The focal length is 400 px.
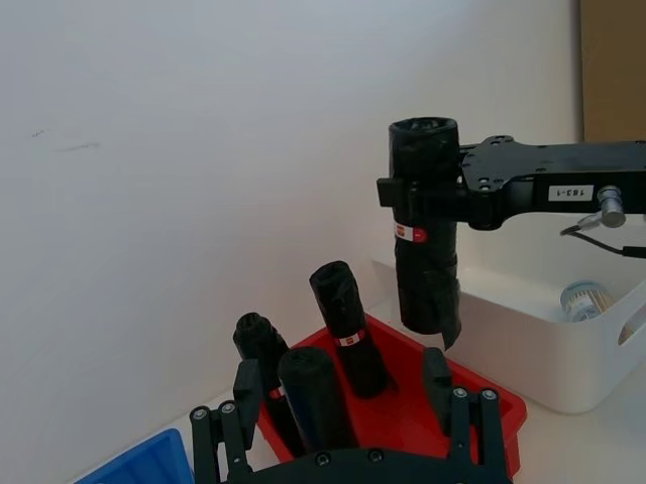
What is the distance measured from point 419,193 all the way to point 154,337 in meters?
0.391

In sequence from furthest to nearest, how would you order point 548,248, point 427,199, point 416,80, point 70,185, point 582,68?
point 582,68, point 416,80, point 548,248, point 70,185, point 427,199

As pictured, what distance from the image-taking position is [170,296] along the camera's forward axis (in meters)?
0.485

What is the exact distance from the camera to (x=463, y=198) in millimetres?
225

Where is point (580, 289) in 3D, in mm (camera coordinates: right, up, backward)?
(291, -61, -448)

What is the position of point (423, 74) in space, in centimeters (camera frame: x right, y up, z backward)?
(15.1, 24.8, -60.7)

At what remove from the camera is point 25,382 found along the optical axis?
0.427 metres

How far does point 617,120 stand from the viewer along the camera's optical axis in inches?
28.51

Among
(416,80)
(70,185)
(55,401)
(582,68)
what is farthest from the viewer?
(582,68)

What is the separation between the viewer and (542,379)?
358 millimetres

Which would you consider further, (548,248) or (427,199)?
(548,248)

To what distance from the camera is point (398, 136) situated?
0.249 metres

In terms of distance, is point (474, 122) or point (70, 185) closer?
point (70, 185)

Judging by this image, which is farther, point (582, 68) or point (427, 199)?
point (582, 68)

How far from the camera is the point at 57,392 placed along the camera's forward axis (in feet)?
1.454

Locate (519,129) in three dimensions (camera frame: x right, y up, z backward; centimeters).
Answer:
(35.9, 19.7, -73.0)

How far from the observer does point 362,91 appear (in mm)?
563

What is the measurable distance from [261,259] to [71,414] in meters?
0.284

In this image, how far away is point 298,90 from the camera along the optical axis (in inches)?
20.41

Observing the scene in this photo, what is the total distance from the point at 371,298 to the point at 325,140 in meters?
0.259

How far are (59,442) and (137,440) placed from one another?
0.085 metres

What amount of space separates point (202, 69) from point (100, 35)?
10.5cm

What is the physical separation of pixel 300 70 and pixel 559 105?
557mm
